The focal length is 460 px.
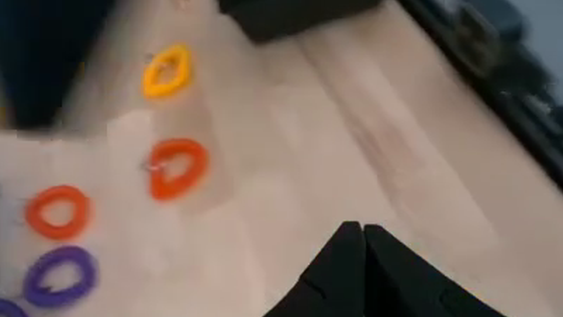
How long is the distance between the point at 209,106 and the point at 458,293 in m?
0.34

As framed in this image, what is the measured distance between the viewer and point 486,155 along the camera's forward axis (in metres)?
0.29

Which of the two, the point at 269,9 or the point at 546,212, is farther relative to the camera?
the point at 269,9

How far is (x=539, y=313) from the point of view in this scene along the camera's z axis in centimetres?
23.8

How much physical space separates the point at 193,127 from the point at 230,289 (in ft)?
0.47

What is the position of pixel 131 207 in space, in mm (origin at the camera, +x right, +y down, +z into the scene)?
(-113, 37, 352)

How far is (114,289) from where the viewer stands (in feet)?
1.05

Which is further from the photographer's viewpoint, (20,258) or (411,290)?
(20,258)

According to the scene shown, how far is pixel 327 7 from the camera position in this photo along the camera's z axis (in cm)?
38.8

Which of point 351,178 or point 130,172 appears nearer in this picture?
point 351,178

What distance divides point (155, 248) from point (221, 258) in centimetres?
5.2

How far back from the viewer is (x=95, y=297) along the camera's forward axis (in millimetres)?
320

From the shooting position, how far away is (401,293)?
0.07 metres

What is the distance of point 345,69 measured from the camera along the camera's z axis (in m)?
0.37

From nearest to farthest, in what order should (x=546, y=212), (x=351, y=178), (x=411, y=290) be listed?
(x=411, y=290), (x=546, y=212), (x=351, y=178)

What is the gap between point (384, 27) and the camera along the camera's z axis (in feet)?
1.26

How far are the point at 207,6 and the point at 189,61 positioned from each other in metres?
0.07

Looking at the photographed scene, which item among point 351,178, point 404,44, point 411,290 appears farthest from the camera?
point 404,44

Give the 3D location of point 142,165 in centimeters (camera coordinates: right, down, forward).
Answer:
(-11.0, 0.6, 37.2)

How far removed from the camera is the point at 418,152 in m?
0.31

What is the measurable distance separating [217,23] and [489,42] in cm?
25.6

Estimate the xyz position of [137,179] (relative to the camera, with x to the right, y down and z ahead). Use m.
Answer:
(-0.112, 0.017, 0.366)

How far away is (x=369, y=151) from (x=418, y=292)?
0.26 meters
